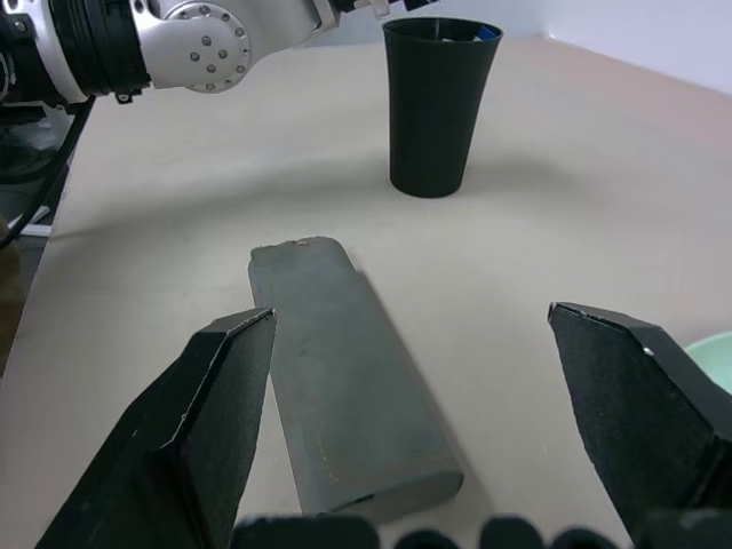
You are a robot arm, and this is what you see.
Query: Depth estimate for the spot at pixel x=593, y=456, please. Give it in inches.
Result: About 3.3 inches
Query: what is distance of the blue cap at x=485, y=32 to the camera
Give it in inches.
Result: About 11.3 inches
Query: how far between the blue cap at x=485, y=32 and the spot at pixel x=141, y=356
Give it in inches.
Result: About 10.9 inches
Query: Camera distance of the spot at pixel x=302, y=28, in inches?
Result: About 10.5 inches
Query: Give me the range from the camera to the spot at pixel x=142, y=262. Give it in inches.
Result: About 10.5 inches
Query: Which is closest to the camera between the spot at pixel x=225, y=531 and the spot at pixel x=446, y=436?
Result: The spot at pixel x=225, y=531
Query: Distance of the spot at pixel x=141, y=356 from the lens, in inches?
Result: About 8.4 inches
